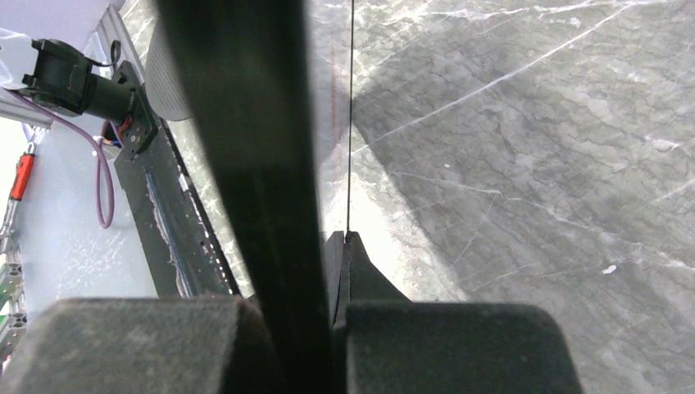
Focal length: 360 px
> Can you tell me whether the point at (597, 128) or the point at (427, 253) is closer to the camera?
point at (597, 128)
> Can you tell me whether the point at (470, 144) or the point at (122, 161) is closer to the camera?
point at (470, 144)
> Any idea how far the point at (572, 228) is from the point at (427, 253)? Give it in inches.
4.1
